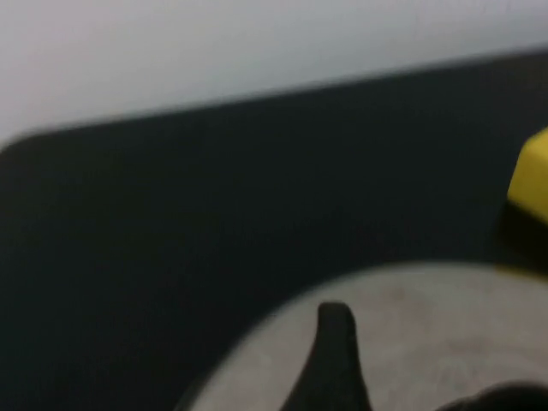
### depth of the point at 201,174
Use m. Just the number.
0.335

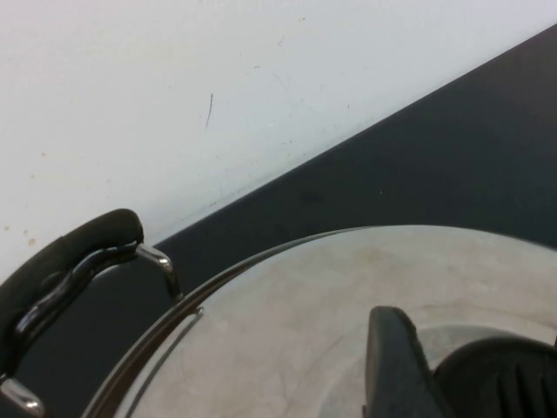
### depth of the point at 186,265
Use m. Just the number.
0.423

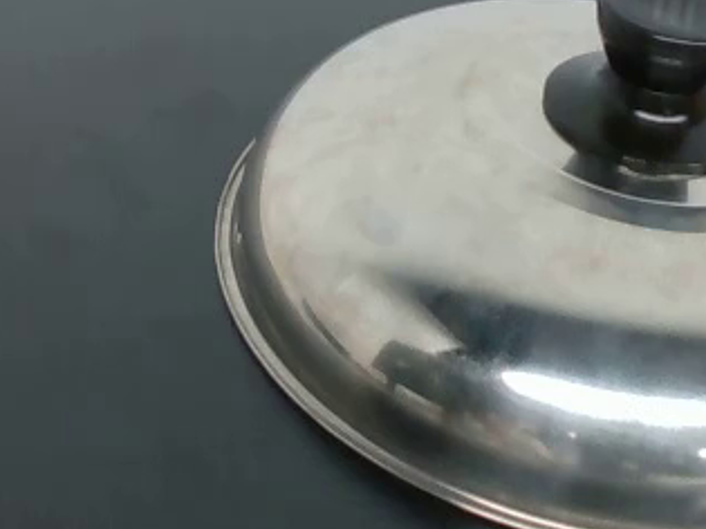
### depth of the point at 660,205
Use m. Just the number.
0.312

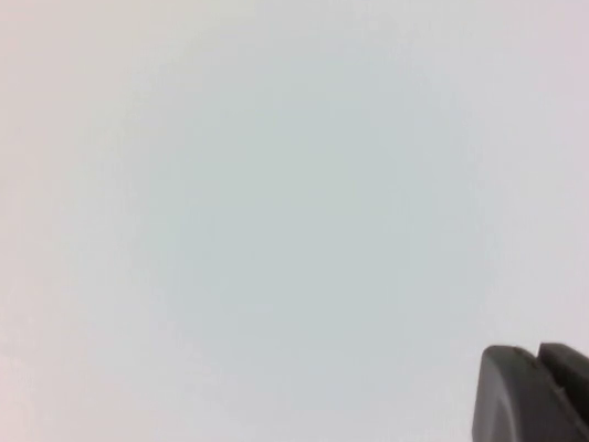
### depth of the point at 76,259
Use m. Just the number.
0.612

